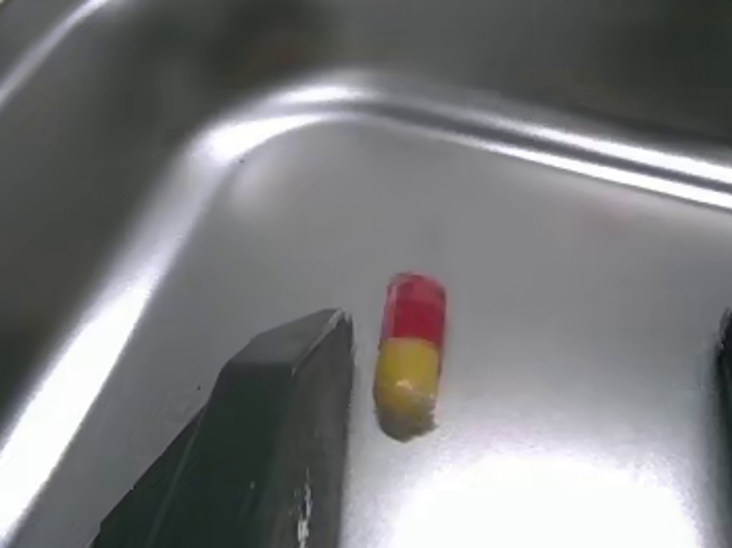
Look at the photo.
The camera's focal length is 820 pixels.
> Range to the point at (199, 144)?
12.0 cm
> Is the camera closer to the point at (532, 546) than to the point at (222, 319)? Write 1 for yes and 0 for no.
1
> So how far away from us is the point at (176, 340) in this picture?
10.9 cm
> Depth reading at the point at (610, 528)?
9.0 cm
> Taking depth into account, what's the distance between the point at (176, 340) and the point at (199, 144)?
2.9 cm
